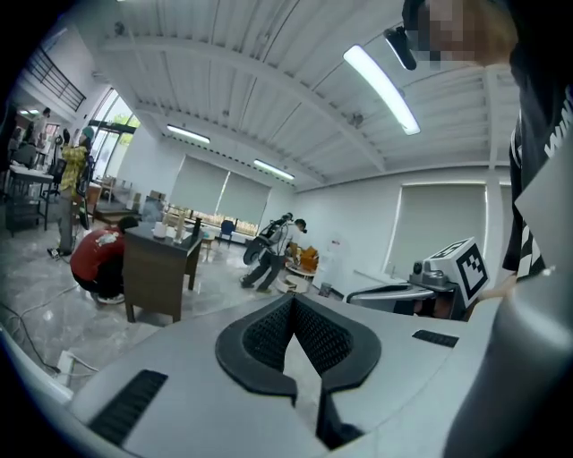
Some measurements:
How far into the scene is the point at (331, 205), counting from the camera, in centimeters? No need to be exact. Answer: 364 cm
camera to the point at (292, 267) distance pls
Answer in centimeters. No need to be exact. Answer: 243 cm
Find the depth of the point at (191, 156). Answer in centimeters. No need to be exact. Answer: 393 cm
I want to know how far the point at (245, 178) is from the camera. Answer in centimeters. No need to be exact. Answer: 485 cm
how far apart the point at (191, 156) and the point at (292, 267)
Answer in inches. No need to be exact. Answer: 202 in
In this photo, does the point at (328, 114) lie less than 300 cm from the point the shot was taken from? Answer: Yes
